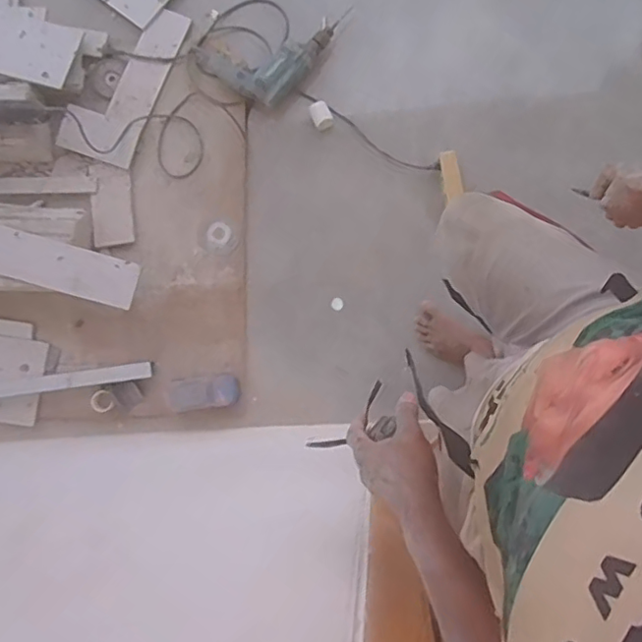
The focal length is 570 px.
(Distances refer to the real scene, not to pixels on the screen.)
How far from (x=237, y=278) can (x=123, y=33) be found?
67.9 cm

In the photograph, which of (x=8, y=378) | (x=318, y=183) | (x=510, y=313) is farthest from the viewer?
(x=8, y=378)

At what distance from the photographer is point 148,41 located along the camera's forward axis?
142.5cm

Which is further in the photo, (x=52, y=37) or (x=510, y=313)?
(x=52, y=37)

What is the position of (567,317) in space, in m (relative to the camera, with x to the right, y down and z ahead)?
(0.258, -0.004, 0.576)

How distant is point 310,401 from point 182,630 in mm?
731

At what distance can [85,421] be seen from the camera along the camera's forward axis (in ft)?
4.75

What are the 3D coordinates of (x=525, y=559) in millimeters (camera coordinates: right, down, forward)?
(87, 100, 245)

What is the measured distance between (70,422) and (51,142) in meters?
0.68

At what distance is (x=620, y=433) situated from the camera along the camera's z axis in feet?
0.78

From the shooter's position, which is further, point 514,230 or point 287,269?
point 287,269

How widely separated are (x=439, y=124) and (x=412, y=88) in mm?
128

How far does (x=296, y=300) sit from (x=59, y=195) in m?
0.62

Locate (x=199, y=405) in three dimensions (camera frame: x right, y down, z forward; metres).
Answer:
(-0.274, 0.189, 1.367)

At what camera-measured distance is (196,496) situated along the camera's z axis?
0.97 meters

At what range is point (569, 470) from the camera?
0.831 ft

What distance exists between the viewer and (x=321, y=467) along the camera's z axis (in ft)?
3.19

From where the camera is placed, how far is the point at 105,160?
1.41 metres

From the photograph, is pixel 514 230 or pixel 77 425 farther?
pixel 77 425

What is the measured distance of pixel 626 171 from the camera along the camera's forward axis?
0.63 m

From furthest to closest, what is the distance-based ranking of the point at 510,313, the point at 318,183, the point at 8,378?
the point at 8,378 → the point at 318,183 → the point at 510,313

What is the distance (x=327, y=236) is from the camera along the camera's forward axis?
4.365ft

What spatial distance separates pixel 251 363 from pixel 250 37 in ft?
2.69
